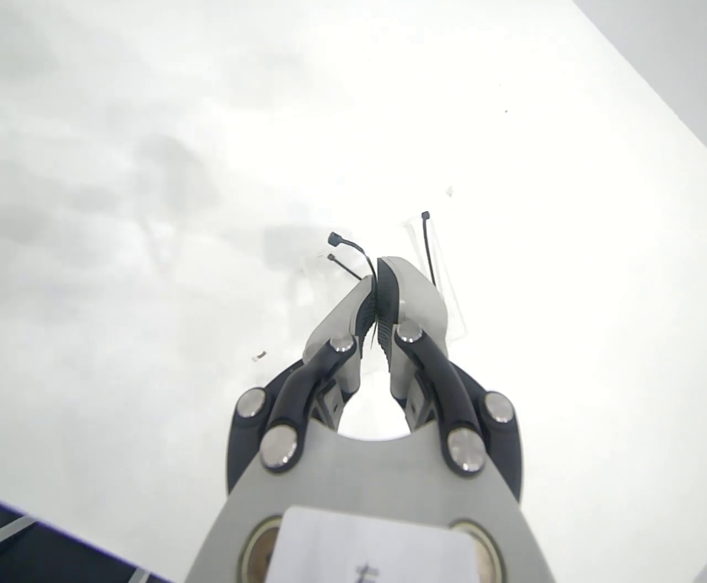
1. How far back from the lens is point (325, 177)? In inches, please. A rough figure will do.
About 8 in.
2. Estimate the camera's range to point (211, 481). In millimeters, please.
205 mm from the camera.
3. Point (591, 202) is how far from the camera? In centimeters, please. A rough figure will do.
Close to 22 cm.
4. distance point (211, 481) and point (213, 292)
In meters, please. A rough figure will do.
Estimated: 0.16 m.
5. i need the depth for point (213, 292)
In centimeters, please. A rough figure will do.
19 cm.
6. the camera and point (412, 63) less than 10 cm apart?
No.
